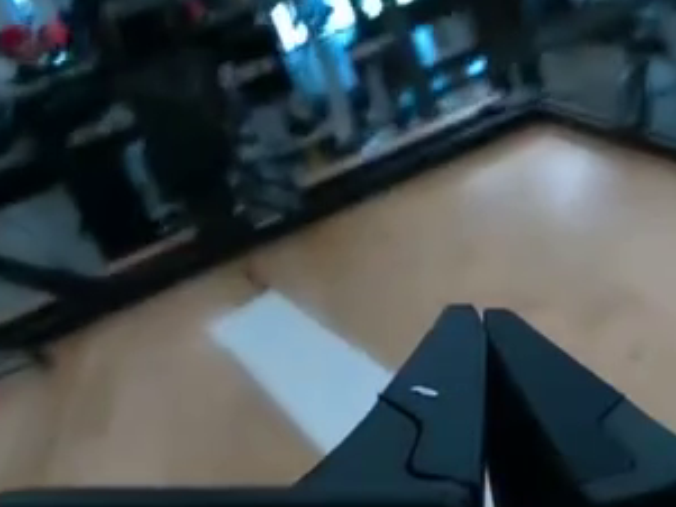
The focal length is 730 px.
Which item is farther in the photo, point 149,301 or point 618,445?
point 149,301

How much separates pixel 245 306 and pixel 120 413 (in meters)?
0.14

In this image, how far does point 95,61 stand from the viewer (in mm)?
600

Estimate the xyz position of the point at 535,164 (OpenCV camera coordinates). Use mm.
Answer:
(187, -84, 676)

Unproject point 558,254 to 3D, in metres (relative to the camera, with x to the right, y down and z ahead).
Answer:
(0.157, 0.001, 0.510)

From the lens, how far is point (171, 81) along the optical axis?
1.937ft

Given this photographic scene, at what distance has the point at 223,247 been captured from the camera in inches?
30.08

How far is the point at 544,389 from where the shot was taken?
7.6 cm

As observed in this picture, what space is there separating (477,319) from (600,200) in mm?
499

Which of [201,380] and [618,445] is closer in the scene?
[618,445]

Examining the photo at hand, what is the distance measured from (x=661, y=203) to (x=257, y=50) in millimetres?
350

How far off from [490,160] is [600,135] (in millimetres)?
110

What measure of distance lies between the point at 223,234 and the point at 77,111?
0.21 m

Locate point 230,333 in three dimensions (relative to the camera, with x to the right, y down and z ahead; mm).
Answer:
(-83, 62, 590)

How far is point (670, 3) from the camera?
6.743 ft

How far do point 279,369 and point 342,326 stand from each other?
0.06 metres

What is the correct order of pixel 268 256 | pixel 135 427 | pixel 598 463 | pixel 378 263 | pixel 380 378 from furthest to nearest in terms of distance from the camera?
pixel 268 256
pixel 378 263
pixel 135 427
pixel 380 378
pixel 598 463

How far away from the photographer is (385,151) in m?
0.86

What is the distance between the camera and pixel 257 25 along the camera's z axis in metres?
0.62

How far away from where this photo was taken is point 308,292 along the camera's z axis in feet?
2.02

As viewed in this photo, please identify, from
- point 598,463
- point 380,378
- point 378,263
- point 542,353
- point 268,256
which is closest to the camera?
point 598,463

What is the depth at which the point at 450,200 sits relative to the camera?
67.3 cm

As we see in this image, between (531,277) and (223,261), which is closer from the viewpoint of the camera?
(531,277)
